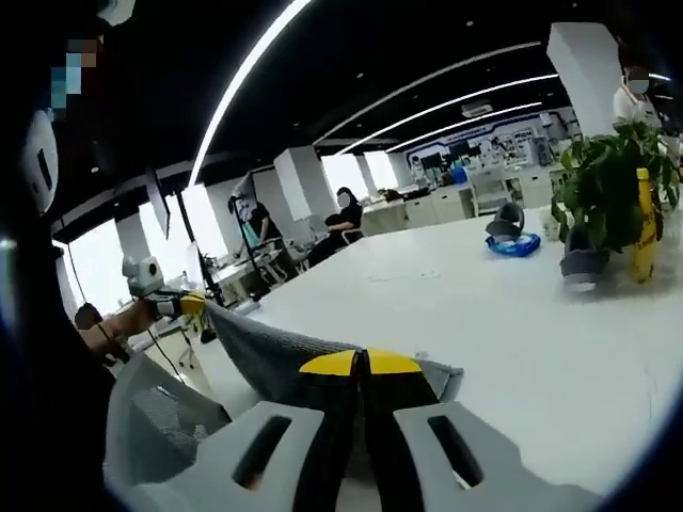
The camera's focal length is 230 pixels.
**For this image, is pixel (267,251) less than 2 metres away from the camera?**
No

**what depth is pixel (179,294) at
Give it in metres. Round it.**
0.31 metres from the camera.

